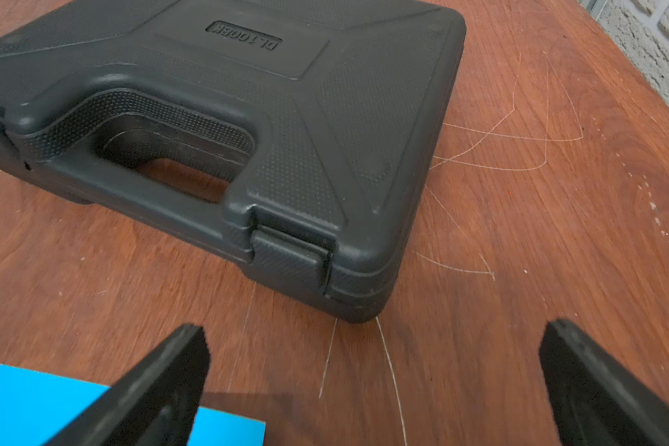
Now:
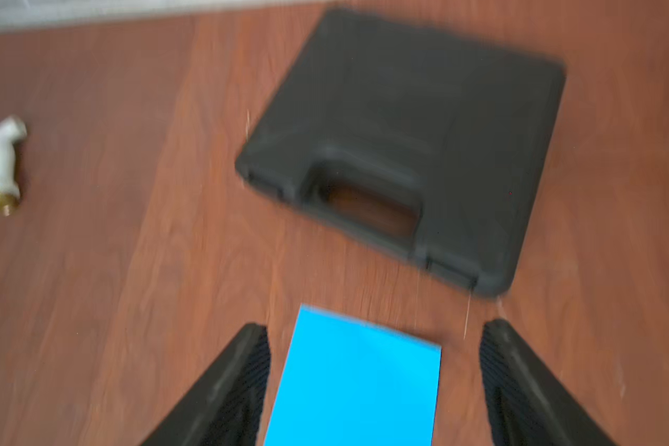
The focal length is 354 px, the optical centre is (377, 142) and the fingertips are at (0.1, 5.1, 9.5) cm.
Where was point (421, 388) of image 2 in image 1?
out of view
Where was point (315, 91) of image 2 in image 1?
[125, 11]
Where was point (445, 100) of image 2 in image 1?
[314, 29]
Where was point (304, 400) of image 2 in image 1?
out of view
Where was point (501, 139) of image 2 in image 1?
[386, 70]
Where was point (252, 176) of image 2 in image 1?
out of view
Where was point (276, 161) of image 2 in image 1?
[12, 80]
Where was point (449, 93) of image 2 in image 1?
[321, 24]
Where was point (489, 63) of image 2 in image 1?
[377, 3]
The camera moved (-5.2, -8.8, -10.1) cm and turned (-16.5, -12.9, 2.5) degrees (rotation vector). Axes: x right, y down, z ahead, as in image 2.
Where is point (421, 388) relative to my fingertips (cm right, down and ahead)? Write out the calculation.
In image 1: out of view, so can't triangulate
Depth ≈ 26.4 cm
Right of the camera ≈ 3.3 cm
Down from the camera ≈ 17.2 cm
From the fingertips = (right, down, depth) - fingertips = (3.3, 17.2, 26.4) - (0.1, 5.1, 9.5) = (3.2, 12.1, 16.9) cm
Would the fingertips close on that exact spot? no
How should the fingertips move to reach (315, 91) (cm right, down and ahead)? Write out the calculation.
In image 1: (125, 11)
Lens distortion: small
With the camera's turn undone = (125, 11) rotated by (16.5, 12.9, -2.5) degrees = (196, -84)
Parallax in y = -84 - 91 = -175 px
Pixels from centre = -84 - 142 = -226 px
Depth = (focal length × move down - pixels from centre × move ahead) / parallax = (354 × (-8.8) - (-226) × (-10.1)) / (-175) = (-3115.2 - 2282.6) / (-175) = -5397.8 / (-175) = 30.8 cm
Right of the camera ≈ -5.5 cm
Down from the camera ≈ -4.1 cm
From the fingertips = (right, down, depth) - fingertips = (-5.5, -4.1, 30.8) - (0.1, 5.1, 9.5) = (-5.6, -9.2, 21.3) cm
Would the fingertips close on that exact spot? no
